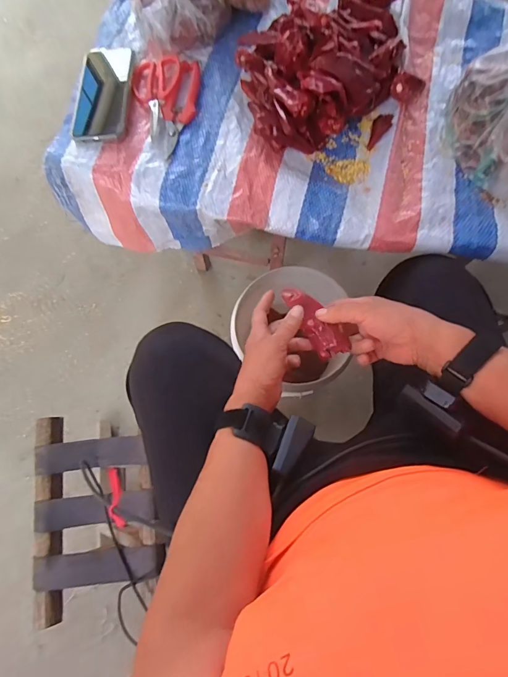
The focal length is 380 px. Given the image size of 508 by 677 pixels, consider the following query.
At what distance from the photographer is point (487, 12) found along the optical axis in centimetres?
58.6

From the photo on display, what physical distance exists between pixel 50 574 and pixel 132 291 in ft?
2.094

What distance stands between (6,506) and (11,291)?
53.4cm

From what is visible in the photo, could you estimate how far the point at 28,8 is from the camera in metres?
1.260

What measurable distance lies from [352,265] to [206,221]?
590 mm

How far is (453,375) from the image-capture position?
0.369 m

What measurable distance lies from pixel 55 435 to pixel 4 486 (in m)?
0.379

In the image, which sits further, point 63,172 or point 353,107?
point 63,172

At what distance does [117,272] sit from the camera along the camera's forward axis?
3.293ft

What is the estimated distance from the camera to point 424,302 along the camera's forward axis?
1.779ft

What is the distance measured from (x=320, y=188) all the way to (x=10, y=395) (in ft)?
2.895

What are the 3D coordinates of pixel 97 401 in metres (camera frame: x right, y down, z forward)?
(-0.393, 0.158, 0.948)

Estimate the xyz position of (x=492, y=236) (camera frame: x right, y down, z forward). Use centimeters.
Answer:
(31.6, -13.6, 49.9)

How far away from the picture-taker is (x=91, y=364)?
0.965 m

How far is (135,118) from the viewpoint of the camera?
1.835 feet

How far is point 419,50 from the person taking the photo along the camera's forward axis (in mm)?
576

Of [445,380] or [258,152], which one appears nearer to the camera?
[445,380]

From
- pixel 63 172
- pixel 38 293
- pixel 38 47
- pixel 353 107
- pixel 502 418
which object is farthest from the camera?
pixel 38 47

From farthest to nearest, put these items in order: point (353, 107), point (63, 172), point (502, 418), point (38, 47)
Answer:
point (38, 47)
point (63, 172)
point (353, 107)
point (502, 418)

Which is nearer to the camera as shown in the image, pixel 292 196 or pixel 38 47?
pixel 292 196

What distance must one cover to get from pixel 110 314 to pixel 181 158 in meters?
0.560

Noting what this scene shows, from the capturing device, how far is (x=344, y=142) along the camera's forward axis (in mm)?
546

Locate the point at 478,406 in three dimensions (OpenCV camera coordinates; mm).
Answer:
(216, 66, 363)
